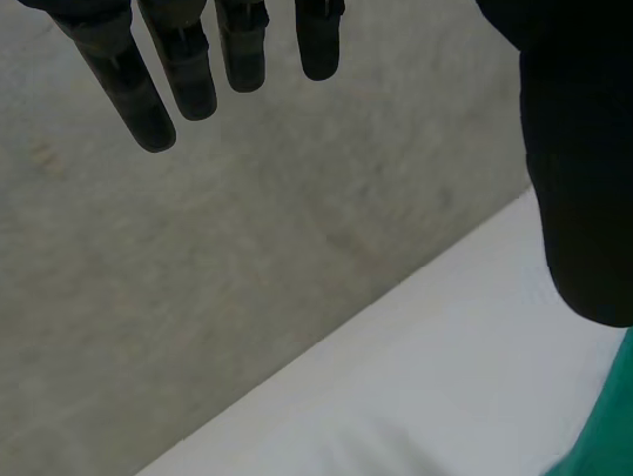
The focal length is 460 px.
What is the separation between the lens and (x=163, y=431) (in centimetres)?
62.7

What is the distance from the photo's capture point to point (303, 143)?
0.681 meters

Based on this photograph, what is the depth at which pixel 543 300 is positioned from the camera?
42.2cm

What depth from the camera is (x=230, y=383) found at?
0.650 meters

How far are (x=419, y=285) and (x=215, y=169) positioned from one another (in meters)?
0.330

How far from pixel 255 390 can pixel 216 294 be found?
146 millimetres

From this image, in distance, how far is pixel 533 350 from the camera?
0.360m

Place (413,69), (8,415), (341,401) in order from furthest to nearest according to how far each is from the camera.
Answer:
(413,69) > (8,415) > (341,401)

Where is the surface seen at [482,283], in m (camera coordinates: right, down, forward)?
(0.195, 0.054, 0.533)

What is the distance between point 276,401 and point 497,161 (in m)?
0.520

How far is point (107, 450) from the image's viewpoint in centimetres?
61.0

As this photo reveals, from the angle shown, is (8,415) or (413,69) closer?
(8,415)

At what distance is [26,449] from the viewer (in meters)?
0.588

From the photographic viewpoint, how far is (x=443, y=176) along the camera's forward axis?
0.737 metres

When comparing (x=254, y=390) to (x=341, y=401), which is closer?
(x=341, y=401)

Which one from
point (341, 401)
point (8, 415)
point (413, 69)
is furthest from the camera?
point (413, 69)

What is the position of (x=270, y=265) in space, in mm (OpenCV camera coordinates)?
(-66, 39, 667)

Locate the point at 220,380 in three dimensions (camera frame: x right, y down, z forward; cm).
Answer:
(-13.5, 20.0, 64.7)

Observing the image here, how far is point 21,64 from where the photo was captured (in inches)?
23.39

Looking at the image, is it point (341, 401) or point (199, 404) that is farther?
point (199, 404)

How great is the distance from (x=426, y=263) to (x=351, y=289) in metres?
0.131

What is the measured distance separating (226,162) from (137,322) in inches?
9.76

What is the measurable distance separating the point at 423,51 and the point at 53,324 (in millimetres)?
663
